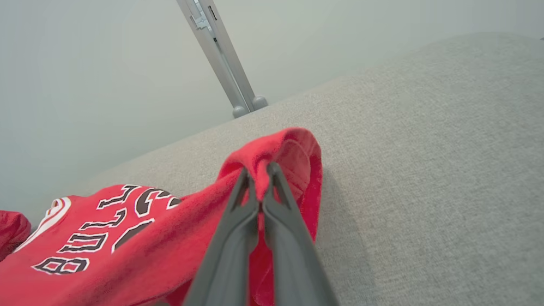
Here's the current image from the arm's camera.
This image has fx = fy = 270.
> Estimate the distance from the camera to the point at 356,43.
[A] 1121 mm
[B] 594 mm
[B] 594 mm
> ok so the point at 485,225 and the point at 4,115, which one is further away from the camera in this shot
[A] the point at 4,115
[B] the point at 485,225
[A] the point at 4,115
> Is the point at 28,47 less than 400 mm from the camera?
[A] No
[B] Yes
[A] No
> Tell me whether the point at 447,216 is closer to the camera than the point at 74,160.
[A] No
[B] Yes
[B] Yes
> What's the camera depth reading for the point at 352,281?
[A] 82 mm
[B] 188 mm
[C] 285 mm
[D] 124 mm
[B] 188 mm
> What distance is there between the point at 28,47 and the point at 74,160?
[A] 602 mm
[B] 313 mm
[B] 313 mm
